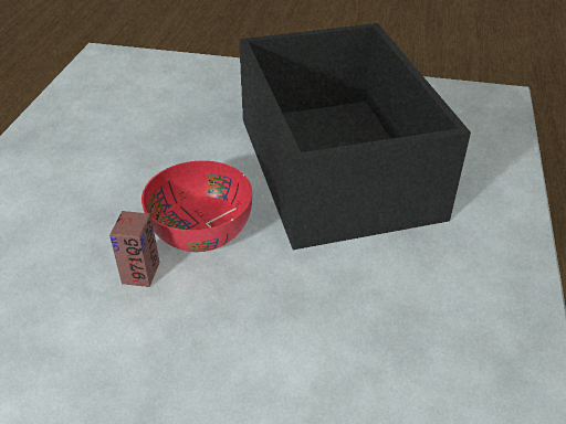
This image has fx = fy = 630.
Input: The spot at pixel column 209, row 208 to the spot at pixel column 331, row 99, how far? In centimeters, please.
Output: 20 cm
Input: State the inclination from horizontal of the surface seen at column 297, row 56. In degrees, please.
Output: 90°
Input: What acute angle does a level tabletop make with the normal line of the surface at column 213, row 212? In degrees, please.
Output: 90°
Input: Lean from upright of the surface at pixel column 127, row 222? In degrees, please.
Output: 90°
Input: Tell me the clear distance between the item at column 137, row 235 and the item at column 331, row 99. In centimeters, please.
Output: 11 cm
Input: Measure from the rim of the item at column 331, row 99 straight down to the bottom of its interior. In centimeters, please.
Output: 9 cm
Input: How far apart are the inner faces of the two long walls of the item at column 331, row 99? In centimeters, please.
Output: 13 cm
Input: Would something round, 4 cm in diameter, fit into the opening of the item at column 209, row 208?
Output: Yes
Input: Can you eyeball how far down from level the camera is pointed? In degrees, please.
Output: 41°
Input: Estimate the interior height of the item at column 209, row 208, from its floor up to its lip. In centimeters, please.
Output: 3 cm
